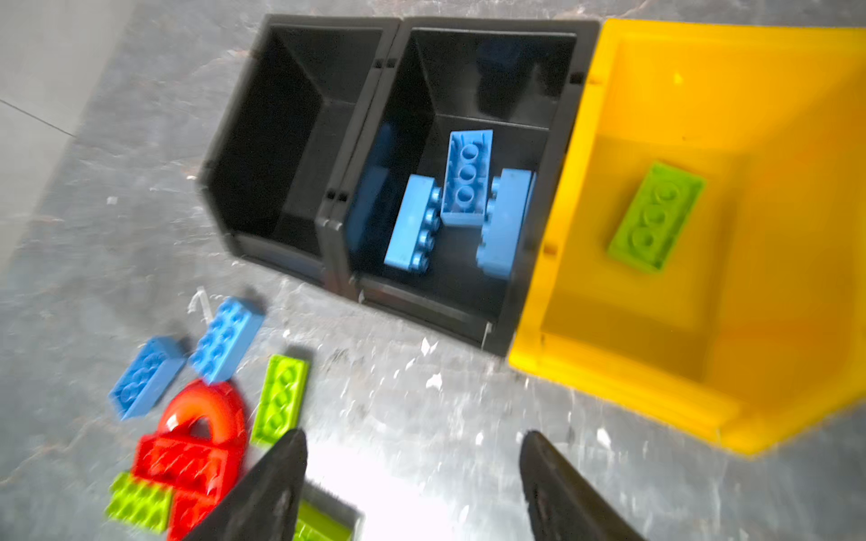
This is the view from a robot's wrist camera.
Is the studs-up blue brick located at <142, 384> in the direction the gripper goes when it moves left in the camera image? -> Yes
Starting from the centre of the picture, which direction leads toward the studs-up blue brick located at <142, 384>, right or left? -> Left
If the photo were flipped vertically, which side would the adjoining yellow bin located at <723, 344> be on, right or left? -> Right
